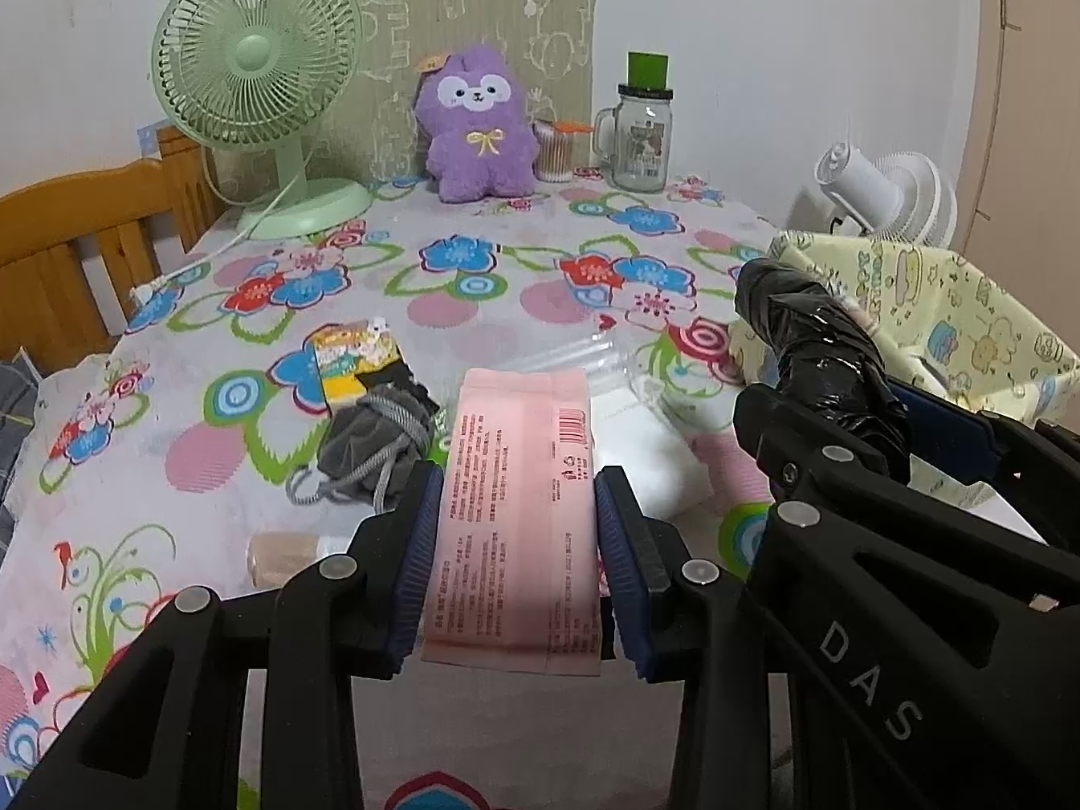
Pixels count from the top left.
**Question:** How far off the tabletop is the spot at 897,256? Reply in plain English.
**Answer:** It's 9.4 cm up.

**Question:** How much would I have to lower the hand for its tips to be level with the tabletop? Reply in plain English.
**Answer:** I'd estimate 8.9 cm.

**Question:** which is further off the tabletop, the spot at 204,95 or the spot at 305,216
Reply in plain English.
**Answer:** The spot at 204,95 is higher.

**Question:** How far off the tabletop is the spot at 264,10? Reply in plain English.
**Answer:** Its height is 25.4 cm.

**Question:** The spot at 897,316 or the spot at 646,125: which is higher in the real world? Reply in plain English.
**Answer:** It's the spot at 646,125.

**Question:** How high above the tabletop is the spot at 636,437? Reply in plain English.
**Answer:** Its height is 2.5 cm.

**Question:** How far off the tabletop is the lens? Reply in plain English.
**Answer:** The camera is at 19.3 cm.

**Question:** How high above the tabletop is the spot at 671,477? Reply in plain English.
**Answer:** Its height is 2.1 cm.

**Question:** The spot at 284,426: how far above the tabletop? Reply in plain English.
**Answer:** It's 0.0 cm up.

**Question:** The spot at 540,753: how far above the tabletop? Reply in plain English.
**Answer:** It's 0.0 cm up.

